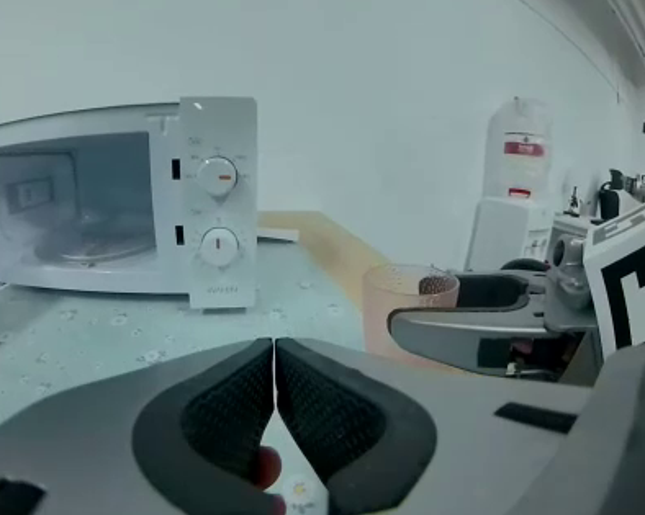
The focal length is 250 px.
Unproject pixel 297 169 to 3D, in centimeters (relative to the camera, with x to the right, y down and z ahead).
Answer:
(-8.8, -33.1, 88.3)

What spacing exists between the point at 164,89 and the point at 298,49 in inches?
20.57

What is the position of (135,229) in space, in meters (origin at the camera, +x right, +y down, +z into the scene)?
(-0.373, -0.047, 0.403)

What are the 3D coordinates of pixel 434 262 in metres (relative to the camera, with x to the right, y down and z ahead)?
(0.561, 0.033, 1.235)

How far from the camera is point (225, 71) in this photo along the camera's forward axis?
0.671 m

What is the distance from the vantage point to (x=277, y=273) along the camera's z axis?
413mm

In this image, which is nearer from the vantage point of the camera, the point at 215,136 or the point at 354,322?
the point at 215,136

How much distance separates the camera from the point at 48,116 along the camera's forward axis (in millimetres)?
144

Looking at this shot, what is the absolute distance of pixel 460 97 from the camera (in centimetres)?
99.3

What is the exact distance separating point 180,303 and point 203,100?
251 millimetres

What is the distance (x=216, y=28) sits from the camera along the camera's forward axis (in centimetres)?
59.8

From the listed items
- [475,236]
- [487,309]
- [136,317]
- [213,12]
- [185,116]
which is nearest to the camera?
[487,309]

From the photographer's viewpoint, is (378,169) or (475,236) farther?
(475,236)

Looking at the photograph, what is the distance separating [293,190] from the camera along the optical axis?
90.8 cm

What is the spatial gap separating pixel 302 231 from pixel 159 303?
1.463 feet

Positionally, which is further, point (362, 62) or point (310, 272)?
point (362, 62)

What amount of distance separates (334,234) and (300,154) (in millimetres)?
390

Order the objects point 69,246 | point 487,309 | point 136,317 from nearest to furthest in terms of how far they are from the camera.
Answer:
1. point 487,309
2. point 136,317
3. point 69,246

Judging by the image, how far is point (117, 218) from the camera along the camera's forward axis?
0.419 metres

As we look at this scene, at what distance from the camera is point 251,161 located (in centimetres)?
22.6

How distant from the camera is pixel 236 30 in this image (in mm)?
624

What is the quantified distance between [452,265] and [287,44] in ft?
4.210

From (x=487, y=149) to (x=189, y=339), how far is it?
1475mm
